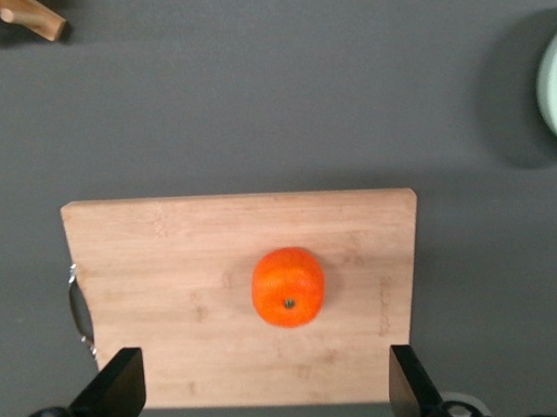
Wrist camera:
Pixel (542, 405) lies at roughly 45.7 cm from the camera.
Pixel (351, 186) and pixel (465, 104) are 12.3 cm apart.
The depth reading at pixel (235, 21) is 35.3 cm.
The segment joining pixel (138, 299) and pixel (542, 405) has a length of 46.1 cm.
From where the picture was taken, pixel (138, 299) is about 42.6 cm away.
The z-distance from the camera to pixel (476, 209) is 39.2 cm.
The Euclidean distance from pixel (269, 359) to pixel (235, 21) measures 33.0 cm.
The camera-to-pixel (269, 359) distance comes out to 44.3 cm.
